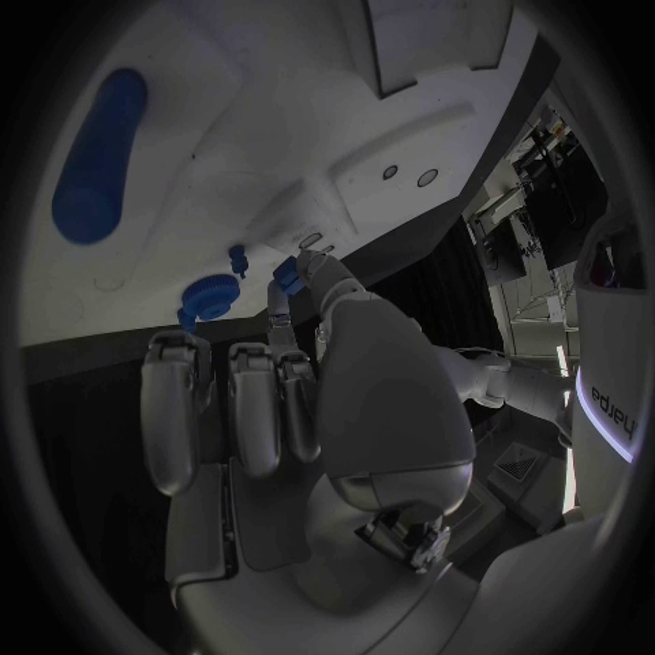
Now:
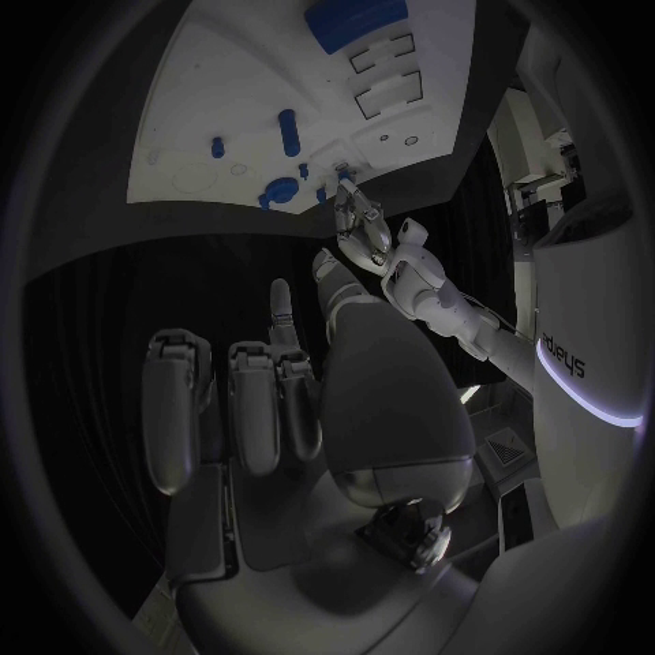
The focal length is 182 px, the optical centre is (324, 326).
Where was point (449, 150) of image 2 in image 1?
[458, 192]
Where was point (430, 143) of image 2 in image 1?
[443, 183]
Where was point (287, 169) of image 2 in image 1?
[205, 259]
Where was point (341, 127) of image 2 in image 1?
[309, 146]
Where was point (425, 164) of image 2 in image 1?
[422, 217]
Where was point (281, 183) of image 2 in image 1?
[207, 287]
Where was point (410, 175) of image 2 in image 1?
[400, 237]
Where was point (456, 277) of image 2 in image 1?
[438, 333]
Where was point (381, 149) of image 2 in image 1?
[378, 196]
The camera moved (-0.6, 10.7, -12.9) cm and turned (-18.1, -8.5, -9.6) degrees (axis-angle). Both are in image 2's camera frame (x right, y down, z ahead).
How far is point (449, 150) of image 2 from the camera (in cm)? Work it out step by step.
Same point in image 1: (458, 192)
Lens distortion: too large to triangulate
Depth by eye ≈ 23.3 cm
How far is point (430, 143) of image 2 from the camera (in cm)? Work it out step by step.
Same point in image 1: (443, 183)
Lens distortion: too large to triangulate
Depth by eye ≈ 21.4 cm
